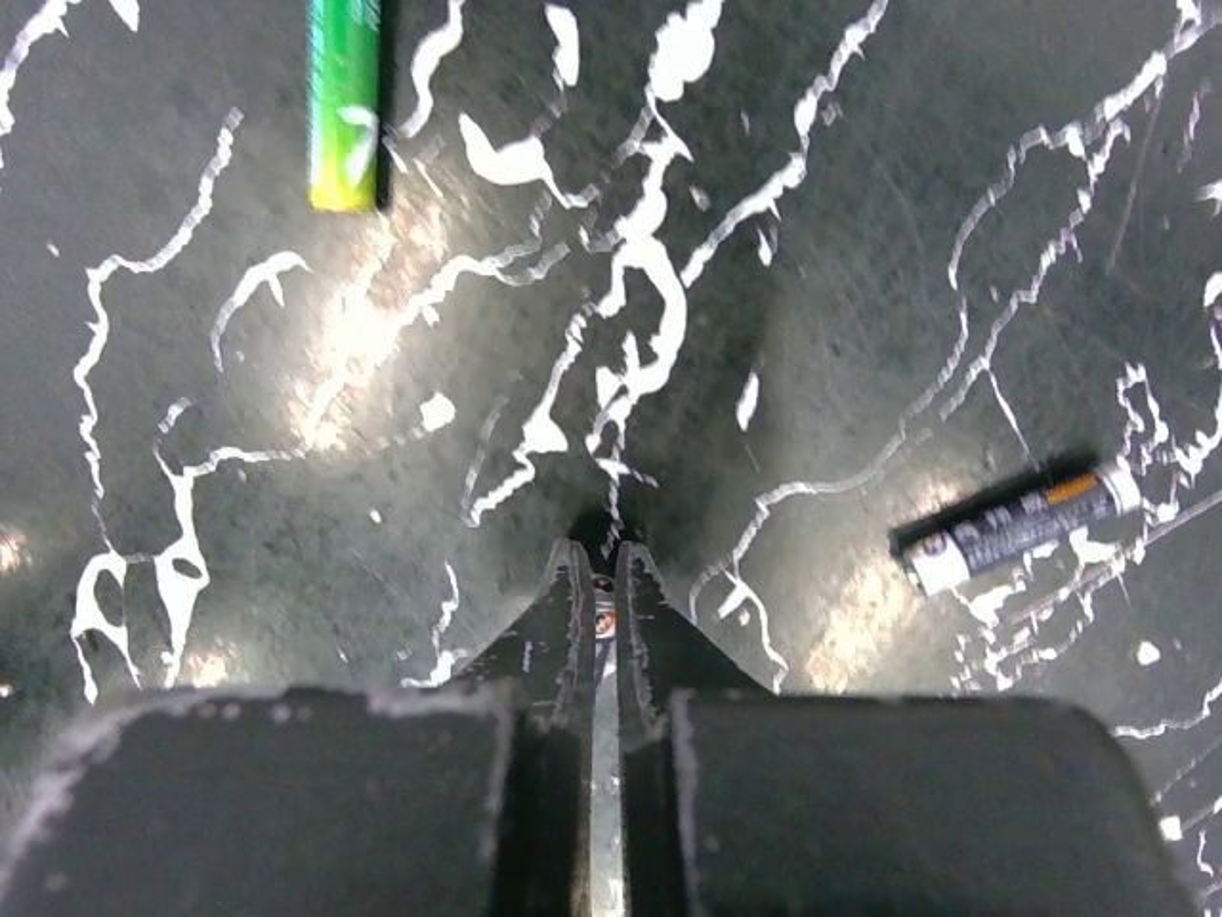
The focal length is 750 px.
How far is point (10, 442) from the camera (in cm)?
14.8
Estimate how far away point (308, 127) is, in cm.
12.8
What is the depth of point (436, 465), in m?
0.148
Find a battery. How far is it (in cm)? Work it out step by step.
Pixel: (995, 535)
Endpoints: (908, 572), (1131, 477)
Size in pixels = √((1131 - 908)² + (572 - 477)²) = 242 px
True size ≈ 4.3 cm
Distance from the camera = focal length · true size / size in pixels = 750 · 4.3 / 242 = 13.3 cm
